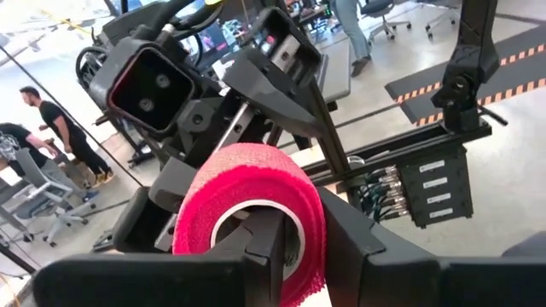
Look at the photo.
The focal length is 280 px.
the spot at pixel <59, 208> depth: 11.3 ft
lens-to-spot at pixel <407, 45> distance: 11.7 ft
viewer distance to the spot at pixel <105, 207>: 11.2 ft
the spot at pixel <407, 45> → the spot at pixel <515, 146> length: 8.2 ft
the spot at pixel <255, 229> distance from viewpoint: 0.2 ft
camera range to the spot at pixel <515, 146>: 5.1 ft
the spot at pixel <521, 118> range from camera: 5.6 ft
